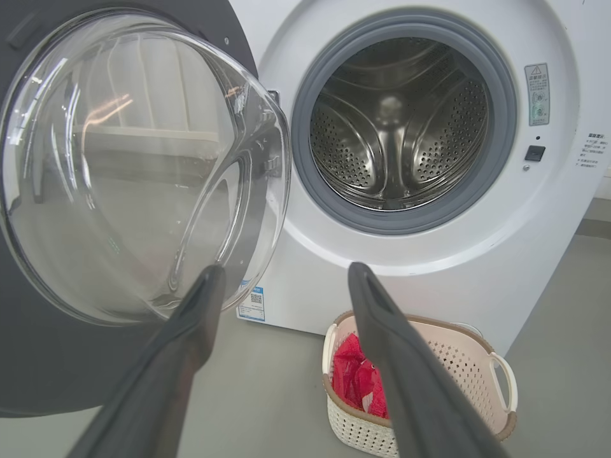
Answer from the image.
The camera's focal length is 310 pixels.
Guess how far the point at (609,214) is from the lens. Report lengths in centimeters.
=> 128.7cm or so.
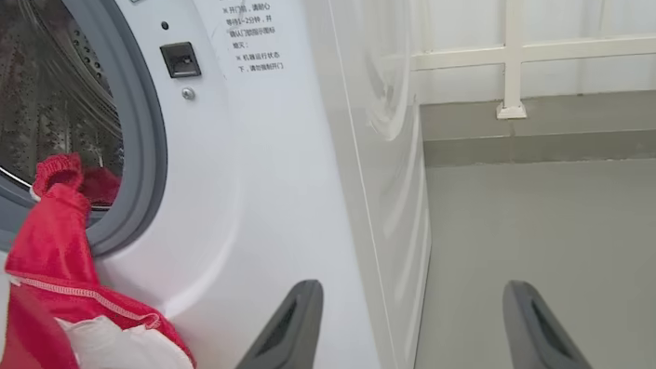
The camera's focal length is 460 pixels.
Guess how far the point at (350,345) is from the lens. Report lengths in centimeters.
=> 41.9cm or so.
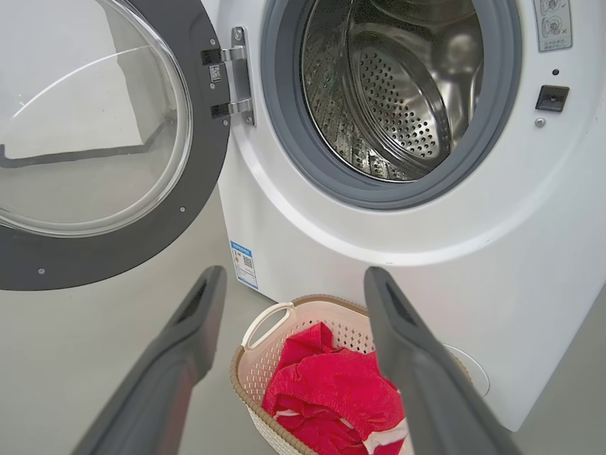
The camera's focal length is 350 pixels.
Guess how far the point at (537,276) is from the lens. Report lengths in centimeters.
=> 39.2cm or so.
